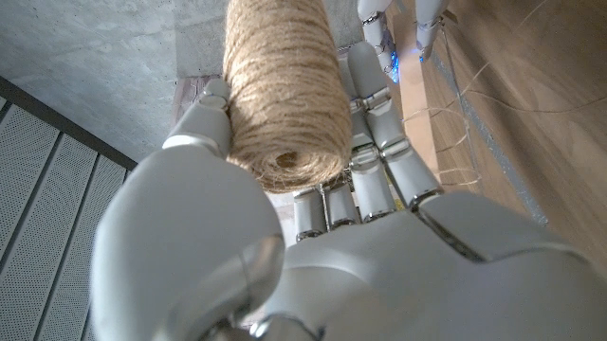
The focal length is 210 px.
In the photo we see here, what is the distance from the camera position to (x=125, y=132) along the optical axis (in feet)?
4.098

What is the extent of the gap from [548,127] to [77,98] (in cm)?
163.0

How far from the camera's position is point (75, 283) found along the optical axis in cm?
100.9

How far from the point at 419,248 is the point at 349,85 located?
8.2 cm

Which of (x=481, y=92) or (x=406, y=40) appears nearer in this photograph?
(x=406, y=40)

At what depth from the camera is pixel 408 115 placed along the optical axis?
10.65 inches

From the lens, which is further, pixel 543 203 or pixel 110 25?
pixel 110 25

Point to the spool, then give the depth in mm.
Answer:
(285, 95), 83 mm

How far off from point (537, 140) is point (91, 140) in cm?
179.0

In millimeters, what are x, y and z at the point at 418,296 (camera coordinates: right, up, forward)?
(30, -27, 52)

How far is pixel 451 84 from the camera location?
1.403 ft

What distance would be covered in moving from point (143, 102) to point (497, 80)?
1371 millimetres

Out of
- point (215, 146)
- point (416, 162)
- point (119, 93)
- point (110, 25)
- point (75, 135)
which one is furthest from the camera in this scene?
point (75, 135)

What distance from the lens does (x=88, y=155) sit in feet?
3.914

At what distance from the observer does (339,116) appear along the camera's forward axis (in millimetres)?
89

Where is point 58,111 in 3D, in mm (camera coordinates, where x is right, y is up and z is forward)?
(-1229, 304, 1079)

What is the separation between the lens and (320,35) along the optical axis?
0.307 ft

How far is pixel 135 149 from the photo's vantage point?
138.2 centimetres
